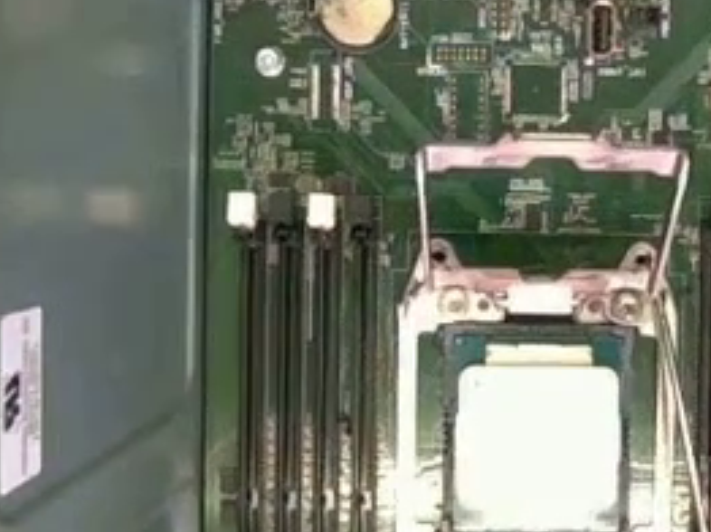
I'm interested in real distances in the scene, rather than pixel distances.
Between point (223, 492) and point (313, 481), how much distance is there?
2.5cm

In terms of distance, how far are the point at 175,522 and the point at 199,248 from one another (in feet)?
0.23

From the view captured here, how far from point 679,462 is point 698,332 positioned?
0.04 metres

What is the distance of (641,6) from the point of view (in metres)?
0.28

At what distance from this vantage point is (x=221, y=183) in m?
0.30

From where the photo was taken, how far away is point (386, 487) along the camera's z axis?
0.979 feet

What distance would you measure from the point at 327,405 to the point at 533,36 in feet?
0.38

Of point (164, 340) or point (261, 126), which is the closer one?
point (164, 340)

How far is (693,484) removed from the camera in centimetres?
28.6

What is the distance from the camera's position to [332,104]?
29.5cm

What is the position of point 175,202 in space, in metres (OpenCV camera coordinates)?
(-0.045, -0.016, 0.281)

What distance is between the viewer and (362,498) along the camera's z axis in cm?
29.9

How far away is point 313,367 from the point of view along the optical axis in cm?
29.8

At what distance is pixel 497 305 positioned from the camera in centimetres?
28.9

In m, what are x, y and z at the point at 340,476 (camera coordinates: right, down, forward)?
(-0.003, 0.057, 0.299)
